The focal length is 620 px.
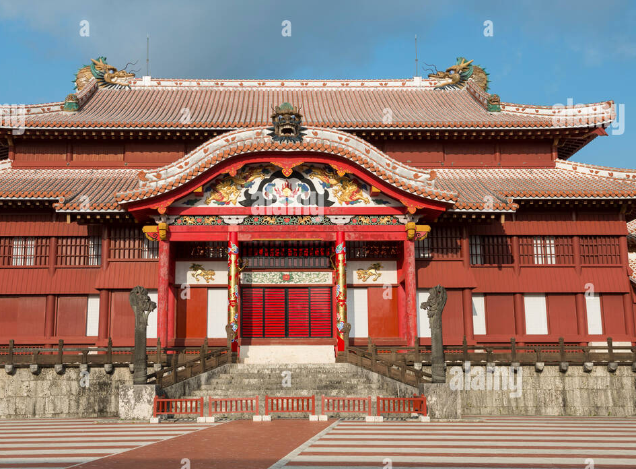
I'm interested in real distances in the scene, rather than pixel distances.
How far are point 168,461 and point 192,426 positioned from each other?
6.02 metres

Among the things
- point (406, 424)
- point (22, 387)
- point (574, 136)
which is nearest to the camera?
point (406, 424)

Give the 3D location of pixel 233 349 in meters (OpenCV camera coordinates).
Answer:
(-3.03, 4.09, 21.87)

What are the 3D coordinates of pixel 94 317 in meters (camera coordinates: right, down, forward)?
(-8.95, 3.30, 24.30)

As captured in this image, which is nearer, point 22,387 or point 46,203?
point 22,387

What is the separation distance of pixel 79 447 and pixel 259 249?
1467 centimetres

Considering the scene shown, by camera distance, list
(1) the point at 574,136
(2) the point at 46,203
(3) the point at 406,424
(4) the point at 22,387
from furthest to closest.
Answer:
(1) the point at 574,136 > (2) the point at 46,203 > (4) the point at 22,387 > (3) the point at 406,424

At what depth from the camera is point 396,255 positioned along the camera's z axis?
84.2 feet

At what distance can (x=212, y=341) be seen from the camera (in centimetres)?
2479

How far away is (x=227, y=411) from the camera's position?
1763 centimetres

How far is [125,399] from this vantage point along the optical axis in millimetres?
16641

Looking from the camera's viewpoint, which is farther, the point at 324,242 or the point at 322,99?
the point at 322,99

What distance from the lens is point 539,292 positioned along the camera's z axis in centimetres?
2548

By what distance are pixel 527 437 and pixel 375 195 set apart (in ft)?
40.6

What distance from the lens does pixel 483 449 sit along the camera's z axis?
1055 cm

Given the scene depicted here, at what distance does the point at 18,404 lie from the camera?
777 inches

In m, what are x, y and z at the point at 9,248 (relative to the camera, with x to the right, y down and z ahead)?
(-12.49, 0.58, 24.36)

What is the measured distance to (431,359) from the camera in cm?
1829

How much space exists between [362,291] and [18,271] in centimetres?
1390

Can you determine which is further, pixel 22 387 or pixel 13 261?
pixel 13 261

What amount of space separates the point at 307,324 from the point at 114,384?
320 inches

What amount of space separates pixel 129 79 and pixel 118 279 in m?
14.2

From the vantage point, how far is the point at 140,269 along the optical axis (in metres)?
24.3
